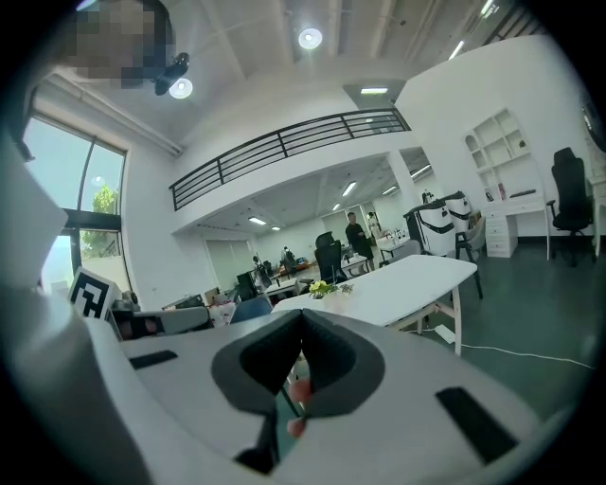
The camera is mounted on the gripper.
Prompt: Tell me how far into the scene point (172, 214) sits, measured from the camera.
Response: Approx. 2.67 meters

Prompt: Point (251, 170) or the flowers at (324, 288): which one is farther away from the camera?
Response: Point (251, 170)

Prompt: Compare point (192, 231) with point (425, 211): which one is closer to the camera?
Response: Point (425, 211)

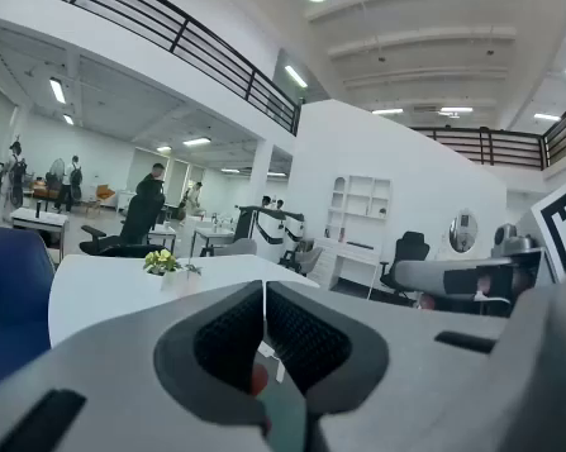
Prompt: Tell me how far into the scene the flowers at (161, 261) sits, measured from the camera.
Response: Approx. 0.59 meters

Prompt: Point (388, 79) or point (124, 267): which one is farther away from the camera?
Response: Point (388, 79)

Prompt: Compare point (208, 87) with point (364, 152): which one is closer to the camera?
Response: Point (208, 87)

